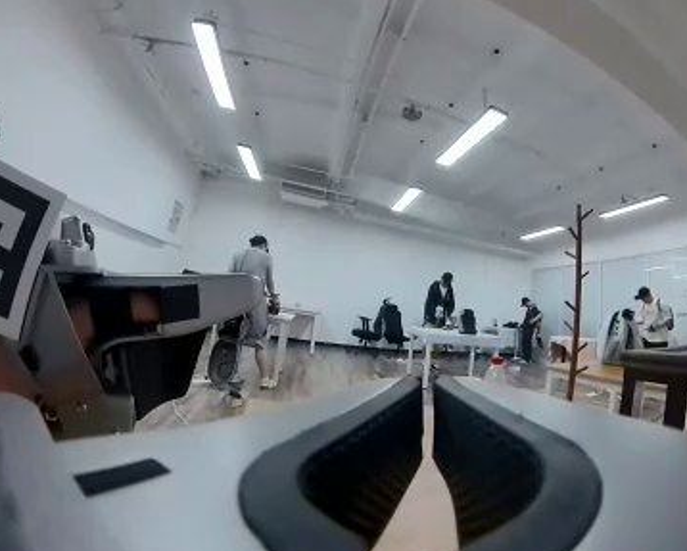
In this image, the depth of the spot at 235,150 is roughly 5.249 metres.
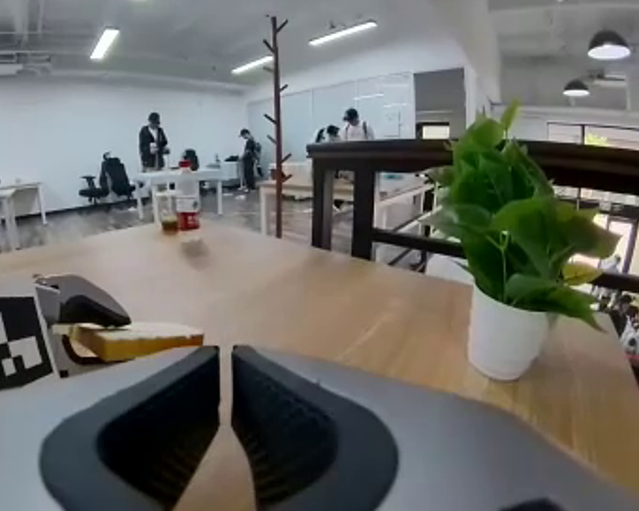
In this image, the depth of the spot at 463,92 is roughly 4.548 metres.
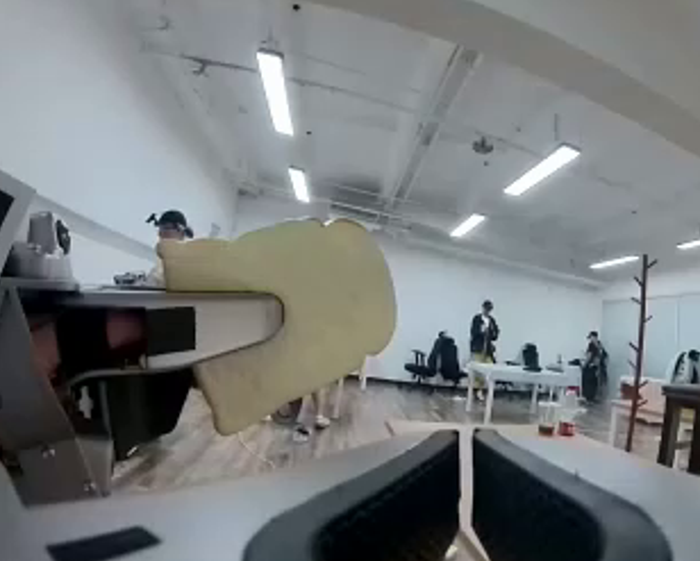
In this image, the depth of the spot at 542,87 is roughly 2.801 metres.
